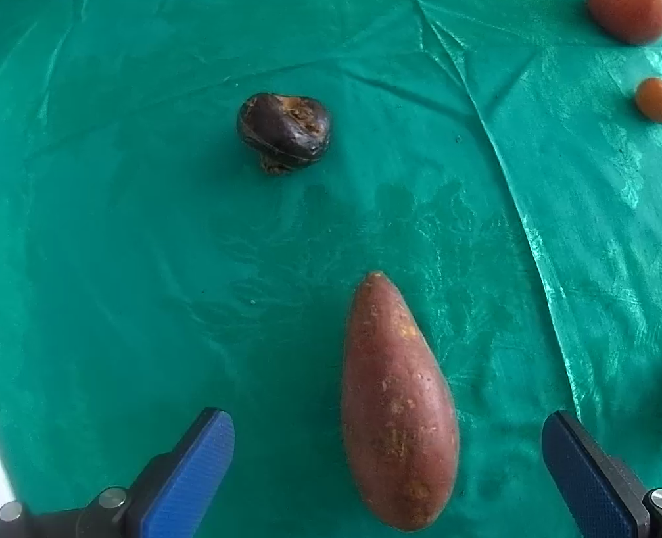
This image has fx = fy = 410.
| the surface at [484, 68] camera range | 19.0 centimeters |
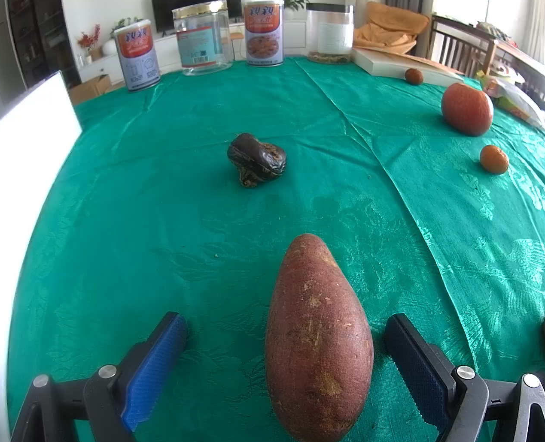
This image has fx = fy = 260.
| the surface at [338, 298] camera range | 8.2 centimeters |
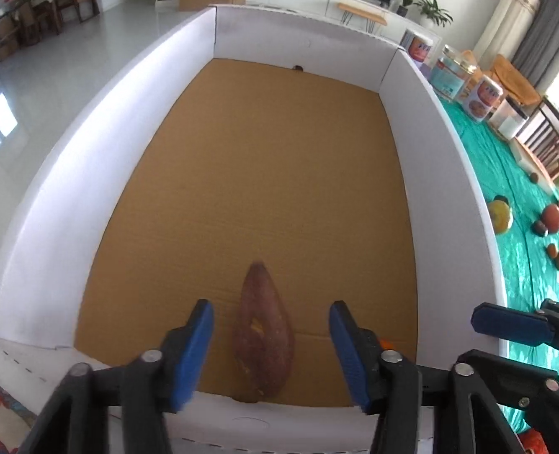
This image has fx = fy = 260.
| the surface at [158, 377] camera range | 6.1 centimeters |
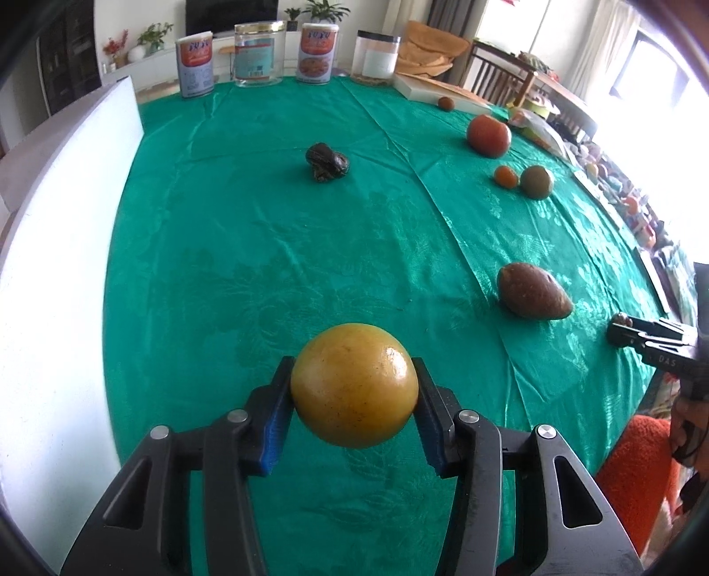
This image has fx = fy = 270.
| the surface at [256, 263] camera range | 17.4 centimeters |
